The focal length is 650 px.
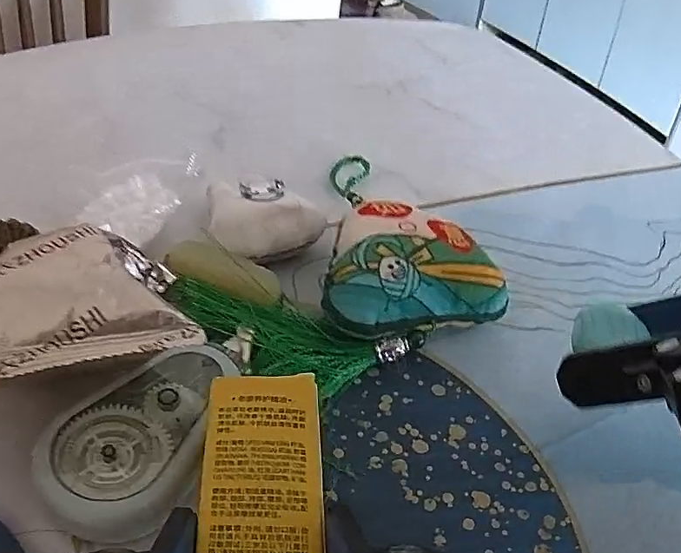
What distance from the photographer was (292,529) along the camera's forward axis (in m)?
0.14

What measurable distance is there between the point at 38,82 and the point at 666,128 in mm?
2064

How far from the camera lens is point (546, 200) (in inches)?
14.56

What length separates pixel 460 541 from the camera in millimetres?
198

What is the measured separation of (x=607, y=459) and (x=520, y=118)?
0.951 ft

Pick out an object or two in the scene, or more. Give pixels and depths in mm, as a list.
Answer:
- yellow carton [261,509]: 146 mm

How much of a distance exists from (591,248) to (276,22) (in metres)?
0.34

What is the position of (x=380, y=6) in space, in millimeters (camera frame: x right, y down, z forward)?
(210, -1246, 2818)

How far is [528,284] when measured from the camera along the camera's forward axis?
306 mm

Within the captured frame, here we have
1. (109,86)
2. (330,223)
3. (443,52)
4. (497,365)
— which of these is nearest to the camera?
(497,365)

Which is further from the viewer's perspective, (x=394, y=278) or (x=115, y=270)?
(x=394, y=278)

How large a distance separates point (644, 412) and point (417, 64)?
34.0 centimetres

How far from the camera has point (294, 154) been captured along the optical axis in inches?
14.37

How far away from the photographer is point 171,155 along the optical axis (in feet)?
1.15

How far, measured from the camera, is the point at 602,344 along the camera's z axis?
211 millimetres

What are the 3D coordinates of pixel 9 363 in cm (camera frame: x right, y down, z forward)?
(-9.7, 2.4, 17.4)

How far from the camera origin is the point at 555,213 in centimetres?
36.1

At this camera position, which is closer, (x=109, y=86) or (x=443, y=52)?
(x=109, y=86)
